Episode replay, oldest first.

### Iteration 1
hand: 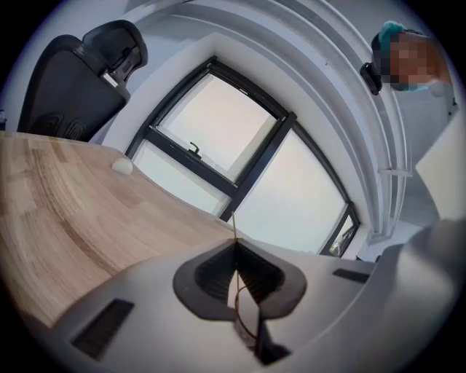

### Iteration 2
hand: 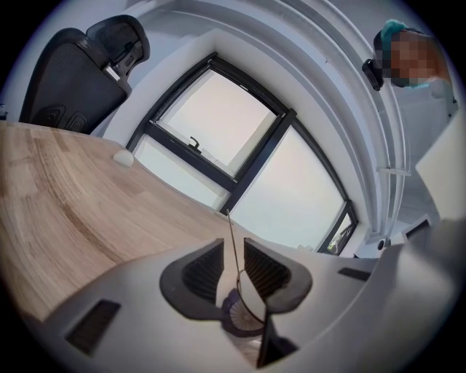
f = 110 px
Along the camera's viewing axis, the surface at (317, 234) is 123.1 centimeters out.
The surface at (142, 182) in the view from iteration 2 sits 28.3 centimeters from the camera.
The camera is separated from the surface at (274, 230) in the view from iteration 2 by 104.2 centimeters.
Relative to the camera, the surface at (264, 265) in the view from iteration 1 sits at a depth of 6.0 centimeters.
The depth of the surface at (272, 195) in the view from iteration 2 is 97.3 centimeters.
